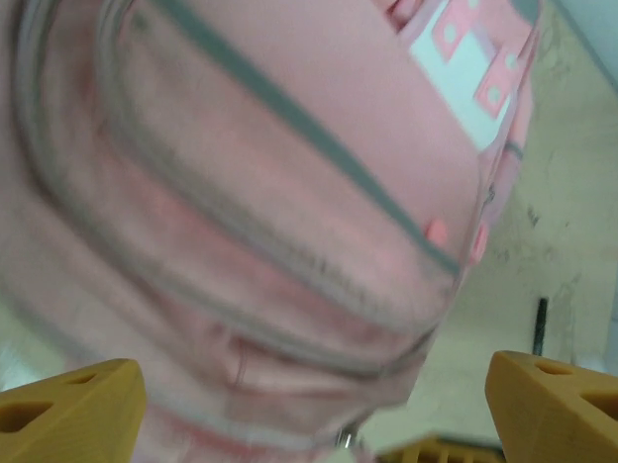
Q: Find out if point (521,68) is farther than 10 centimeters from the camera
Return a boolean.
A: True
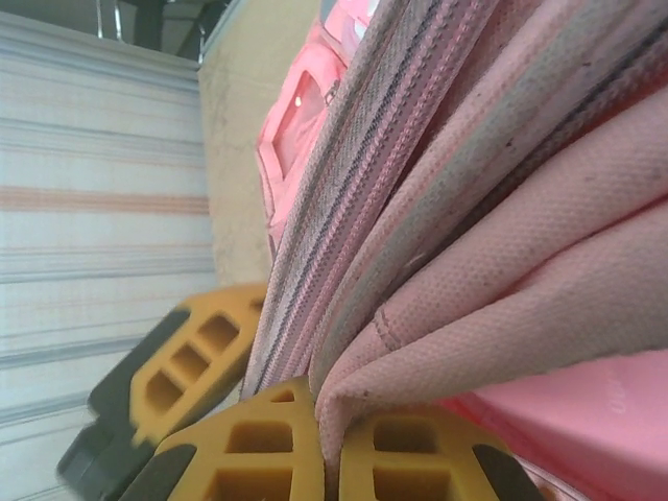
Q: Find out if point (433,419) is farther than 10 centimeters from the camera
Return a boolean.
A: False
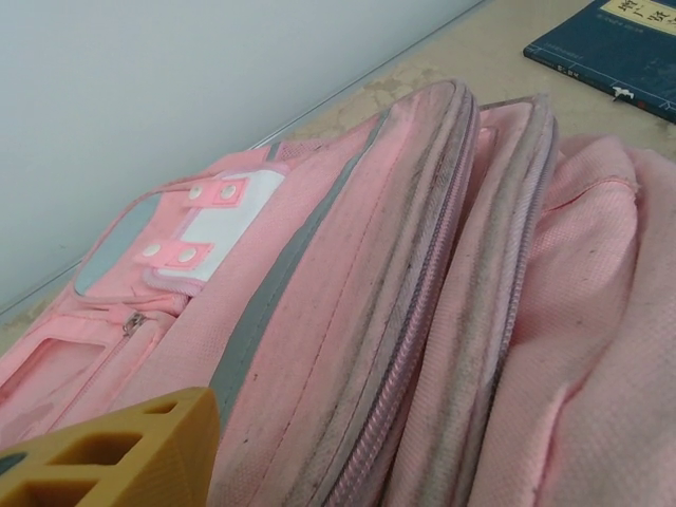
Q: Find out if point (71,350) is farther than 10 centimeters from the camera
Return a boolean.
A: True
